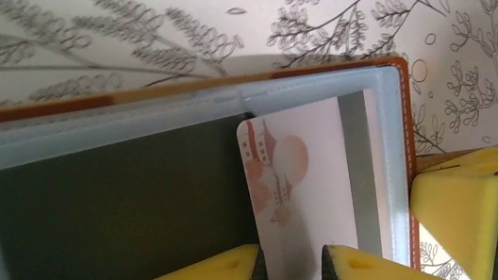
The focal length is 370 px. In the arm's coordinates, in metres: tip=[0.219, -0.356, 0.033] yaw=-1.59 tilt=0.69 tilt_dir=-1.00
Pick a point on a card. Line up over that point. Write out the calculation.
Card: at (309, 155)
Going straight down, the gripper lands at: (290, 257)
Offset right in the image ≈ 0.007 m
Offset up in the image ≈ 0.026 m
Image right, in the arm's axes = (cos(yaw), sin(yaw)) = (cos(-1.59), sin(-1.59)) = (-0.019, -1.000)
Image up, in the arm's axes = (-sin(yaw), cos(yaw)) = (1.000, -0.019)
Move = offset right · image right + offset up · image up = 0.007 · (-0.019, -1.000) + 0.026 · (1.000, -0.019) = (0.026, -0.007) m
Goal = tip + move = (0.219, -0.356) + (0.026, -0.007) = (0.245, -0.363) m
Length of the move = √(0.026² + (-0.007)²) = 0.027 m
Lined up before moving (within 0.02 m)? 0.027 ≥ 0.02, so no
